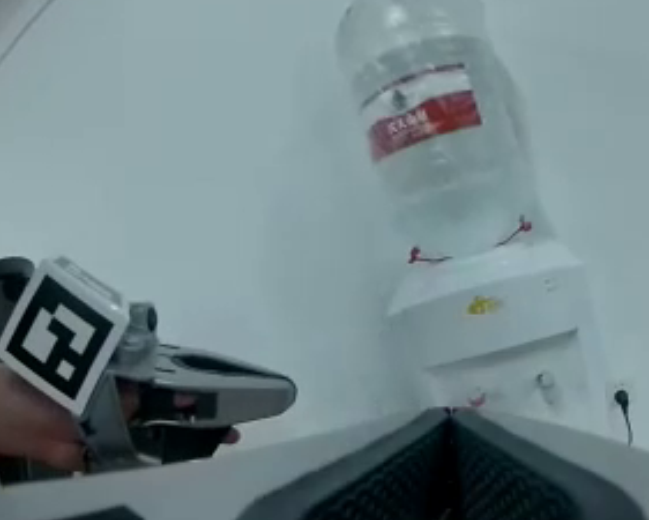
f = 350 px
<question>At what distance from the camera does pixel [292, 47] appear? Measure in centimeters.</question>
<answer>73.2 cm</answer>
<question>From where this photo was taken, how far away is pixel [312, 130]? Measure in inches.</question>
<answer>29.7 in</answer>
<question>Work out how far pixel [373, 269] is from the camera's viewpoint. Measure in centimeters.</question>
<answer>77.2 cm</answer>
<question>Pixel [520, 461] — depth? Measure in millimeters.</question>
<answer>66 mm</answer>
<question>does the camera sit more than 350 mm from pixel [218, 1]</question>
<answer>yep</answer>
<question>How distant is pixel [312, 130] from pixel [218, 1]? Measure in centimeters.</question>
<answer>43.9 cm</answer>
